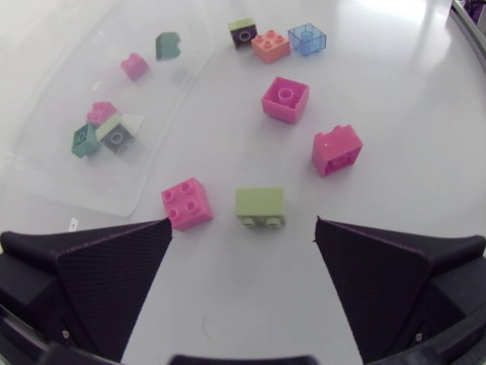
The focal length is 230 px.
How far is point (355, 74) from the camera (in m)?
0.206
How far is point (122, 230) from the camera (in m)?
0.068
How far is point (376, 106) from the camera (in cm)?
18.6
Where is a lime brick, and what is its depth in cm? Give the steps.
Position in the image: (260, 206)
Edge pixels: (235, 207), (284, 207)
Apparent size = 284 - 235 = 49 px
Real size ≈ 3.1 cm
Depth = focal length · real size / apparent size = 230 · 3.1 / 49 = 14.6 cm
